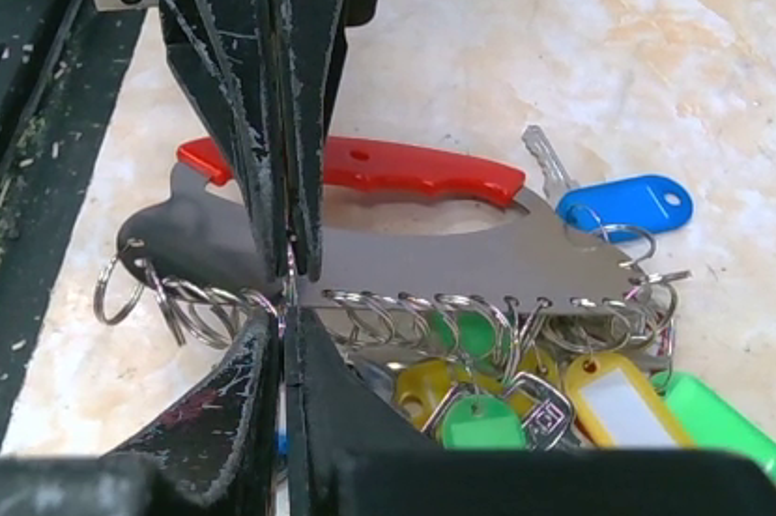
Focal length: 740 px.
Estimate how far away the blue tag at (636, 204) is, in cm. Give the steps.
True size ≈ 4.6 cm
Endpoints: (558, 204), (692, 204)
Size in pixels = 692 − 558 = 134 px
Depth = focal length × true size / size in pixels = 740 × 4.6 / 134 = 25.4 cm
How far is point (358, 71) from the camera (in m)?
0.288
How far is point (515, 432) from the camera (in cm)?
19.6
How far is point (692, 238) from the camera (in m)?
0.243
